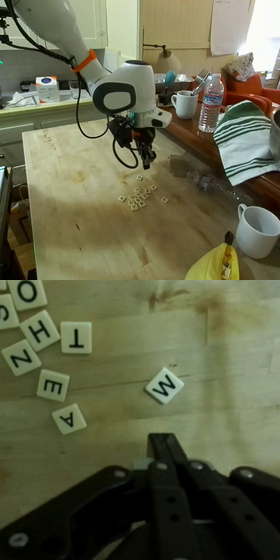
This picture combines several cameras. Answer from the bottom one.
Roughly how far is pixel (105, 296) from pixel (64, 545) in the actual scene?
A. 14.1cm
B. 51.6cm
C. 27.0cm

A

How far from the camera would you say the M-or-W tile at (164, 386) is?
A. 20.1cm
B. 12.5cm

A

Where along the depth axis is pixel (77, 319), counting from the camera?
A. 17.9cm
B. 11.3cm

A

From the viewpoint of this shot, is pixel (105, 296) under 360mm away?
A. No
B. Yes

B

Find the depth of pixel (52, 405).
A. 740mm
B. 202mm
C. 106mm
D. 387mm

B

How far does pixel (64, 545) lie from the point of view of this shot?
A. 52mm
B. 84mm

B

